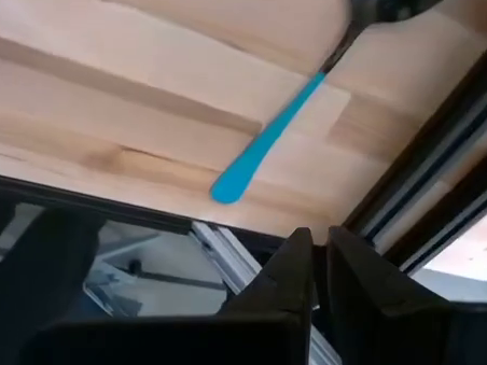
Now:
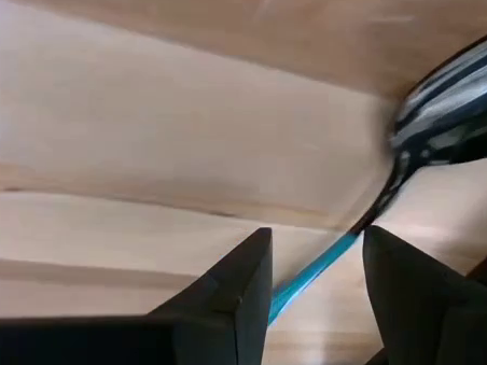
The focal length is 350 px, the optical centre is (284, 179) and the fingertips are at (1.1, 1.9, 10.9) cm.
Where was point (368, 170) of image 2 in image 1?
[332, 20]
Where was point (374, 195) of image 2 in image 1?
[335, 45]
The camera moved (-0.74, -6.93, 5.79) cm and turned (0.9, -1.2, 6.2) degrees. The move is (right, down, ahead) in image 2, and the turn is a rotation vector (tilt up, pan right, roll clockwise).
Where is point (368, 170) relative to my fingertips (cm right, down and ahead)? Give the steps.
In image 1: (332, 20)
Lens distortion: small
Without the rotation = (332, 20) rotated by (-0.9, 1.2, -6.2) degrees = (322, 22)
Parallax in y = 22 − 170 = -148 px
Pixels from centre = 22 − 179 = -157 px
Depth = (focal length × move down − pixels from centre × move ahead) ÷ parallax = (350 × (-6.93) − (-157) × 5.79) ÷ (-148) = (-2425.5 − (-909.03)) ÷ (-148) = -1516.47 ÷ (-148) = 10.2 cm
Right of the camera = (x − centre x) × depth ÷ focal length = (368 − 284) × 10.2 ÷ 350 = 2.4 cm
Down from the camera = (y − centre y) × depth ÷ focal length = (170 − 179) × 10.2 ÷ 350 = -0.3 cm
From the fingertips = (right, down, depth) − fingertips = (2.4, -0.3, 10.2) − (1.1, 1.9, 10.9) = (1.3, -2.2, -0.7) cm
Would the fingertips close on that exact spot? no
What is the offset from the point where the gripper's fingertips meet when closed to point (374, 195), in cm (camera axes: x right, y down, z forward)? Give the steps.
In image 1: (335, 45)
Lens distortion: small
Without the rotation = (335, 45) rotated by (-0.9, 1.2, -6.2) degrees = (328, 46)
Parallax in y = 46 − 195 = -149 px
Pixels from centre = 46 − 179 = -133 px
Depth = (focal length × move down − pixels from centre × move ahead) ÷ parallax = (350 × (-6.93) − (-133) × 5.79) ÷ (-149) = (-2425.5 − (-770.07)) ÷ (-149) = -1655.43 ÷ (-149) = 11.1 cm
Right of the camera = (x − centre x) × depth ÷ focal length = (374 − 284) × 11.1 ÷ 350 = 2.9 cm
Down from the camera = (y − centre y) × depth ÷ focal length = (195 − 179) × 11.1 ÷ 350 = 0.5 cm
From the fingertips = (right, down, depth) − fingertips = (2.9, 0.5, 11.1) − (1.1, 1.9, 10.9) = (1.8, -1.4, 0.2) cm
Would the fingertips close on that exact spot? maybe
